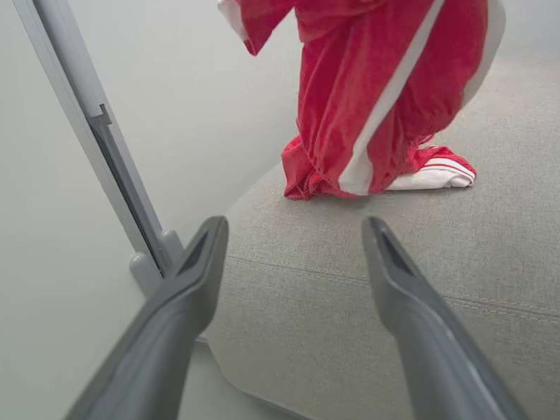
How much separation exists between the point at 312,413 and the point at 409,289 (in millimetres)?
432

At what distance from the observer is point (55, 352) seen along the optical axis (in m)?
0.553

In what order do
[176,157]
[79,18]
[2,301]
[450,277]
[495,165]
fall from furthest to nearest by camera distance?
[176,157] > [79,18] > [2,301] > [495,165] > [450,277]

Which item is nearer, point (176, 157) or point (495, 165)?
point (495, 165)

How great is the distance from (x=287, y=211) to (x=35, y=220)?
371 mm

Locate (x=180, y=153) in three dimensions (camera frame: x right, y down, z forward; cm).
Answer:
(-21.0, -12.2, 75.5)

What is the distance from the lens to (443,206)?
35.2cm

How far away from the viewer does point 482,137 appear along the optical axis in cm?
45.2

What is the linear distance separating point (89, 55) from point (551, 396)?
726 millimetres

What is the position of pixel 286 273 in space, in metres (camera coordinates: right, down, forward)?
(0.007, 0.068, 0.377)

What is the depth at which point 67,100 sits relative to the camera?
0.546m

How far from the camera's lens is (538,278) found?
0.264 meters

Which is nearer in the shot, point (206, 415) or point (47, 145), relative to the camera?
point (47, 145)

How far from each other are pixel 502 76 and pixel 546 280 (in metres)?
0.618

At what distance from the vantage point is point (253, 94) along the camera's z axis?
3.161 ft

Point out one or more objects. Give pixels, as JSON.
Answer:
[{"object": "red clothing", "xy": [376, 135]}]

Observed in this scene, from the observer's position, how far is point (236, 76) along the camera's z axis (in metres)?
0.898

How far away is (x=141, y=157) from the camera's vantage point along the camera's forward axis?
67.1cm
